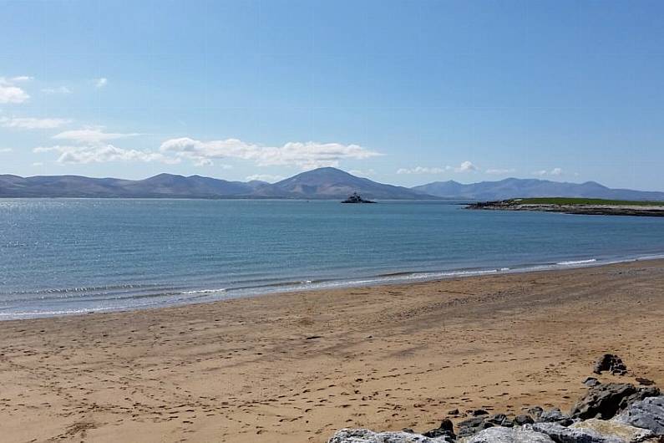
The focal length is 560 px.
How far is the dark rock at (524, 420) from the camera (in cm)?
799.6
